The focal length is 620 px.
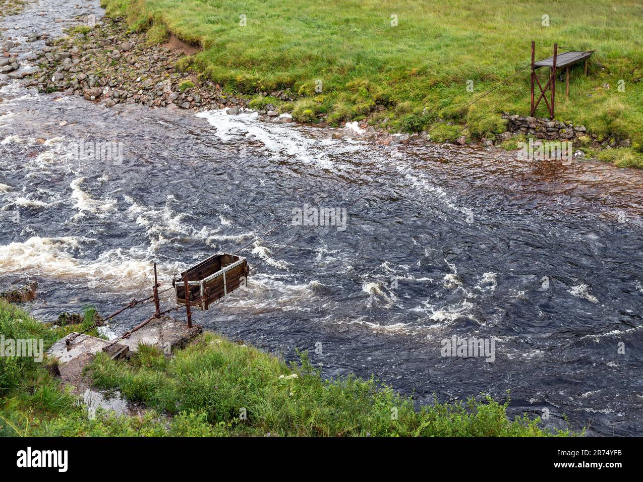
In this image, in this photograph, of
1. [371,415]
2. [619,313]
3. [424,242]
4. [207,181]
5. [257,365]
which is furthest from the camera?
[207,181]

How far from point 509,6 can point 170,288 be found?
3429 cm

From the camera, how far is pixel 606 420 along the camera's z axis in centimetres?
1321

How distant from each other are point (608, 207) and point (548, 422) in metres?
12.1

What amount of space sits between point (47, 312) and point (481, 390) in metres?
12.1

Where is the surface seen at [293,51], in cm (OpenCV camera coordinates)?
(-167, -1139, 3734)

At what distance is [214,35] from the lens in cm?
4069

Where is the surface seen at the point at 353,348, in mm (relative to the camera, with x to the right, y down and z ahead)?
(818, 2761, 15995)

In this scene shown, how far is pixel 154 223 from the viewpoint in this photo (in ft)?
75.9

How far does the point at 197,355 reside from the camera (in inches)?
563

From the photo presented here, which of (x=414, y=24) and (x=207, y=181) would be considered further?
(x=414, y=24)

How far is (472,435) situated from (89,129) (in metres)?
27.9

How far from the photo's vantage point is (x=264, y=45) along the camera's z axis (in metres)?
38.9

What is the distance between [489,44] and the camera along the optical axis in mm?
34879

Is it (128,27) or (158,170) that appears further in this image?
(128,27)

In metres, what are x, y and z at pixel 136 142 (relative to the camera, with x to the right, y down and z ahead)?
(-9.26, -4.95, 31.11)

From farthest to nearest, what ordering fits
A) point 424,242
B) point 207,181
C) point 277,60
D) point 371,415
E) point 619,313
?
point 277,60
point 207,181
point 424,242
point 619,313
point 371,415

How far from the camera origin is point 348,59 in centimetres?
3579

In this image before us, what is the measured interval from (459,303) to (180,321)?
25.5 feet

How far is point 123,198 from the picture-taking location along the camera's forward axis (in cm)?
2524

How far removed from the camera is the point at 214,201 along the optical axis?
24.8 m

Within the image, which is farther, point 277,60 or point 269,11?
point 269,11
